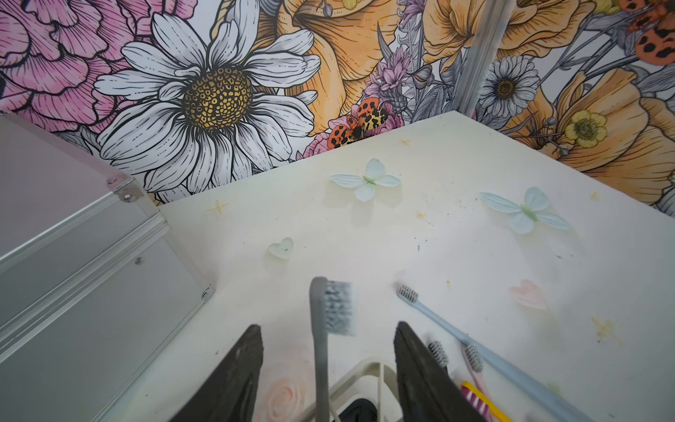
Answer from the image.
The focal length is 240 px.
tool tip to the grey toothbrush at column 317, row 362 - 9 mm
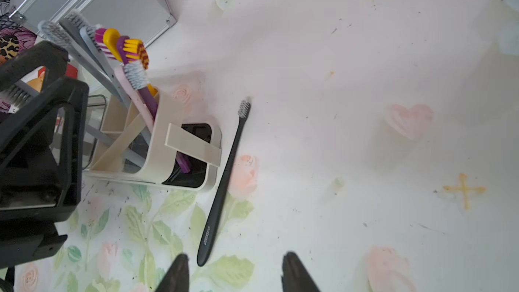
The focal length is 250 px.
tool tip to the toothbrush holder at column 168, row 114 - 163 mm
